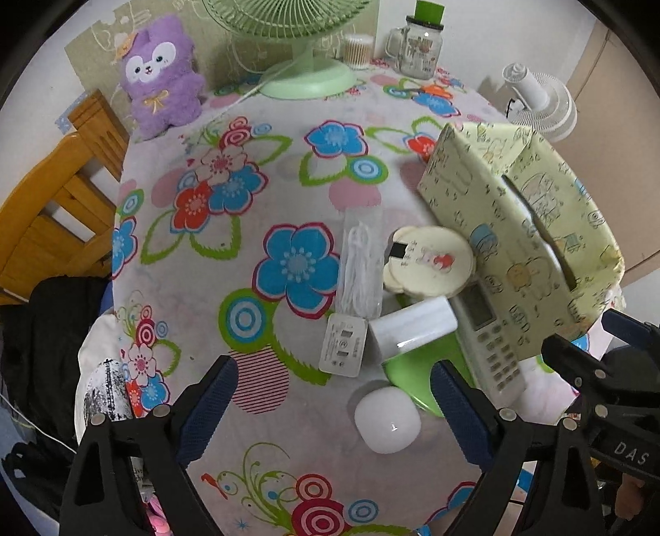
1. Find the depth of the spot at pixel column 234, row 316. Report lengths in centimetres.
Around 20.8 centimetres
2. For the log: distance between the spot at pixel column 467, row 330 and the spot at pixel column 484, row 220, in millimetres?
Around 88 millimetres
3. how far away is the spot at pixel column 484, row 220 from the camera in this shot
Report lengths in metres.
Around 0.170 metres
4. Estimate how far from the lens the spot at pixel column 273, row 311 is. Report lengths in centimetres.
Around 21.1 centimetres
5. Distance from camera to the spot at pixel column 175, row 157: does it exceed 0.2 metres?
Yep
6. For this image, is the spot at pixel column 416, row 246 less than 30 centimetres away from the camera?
Yep
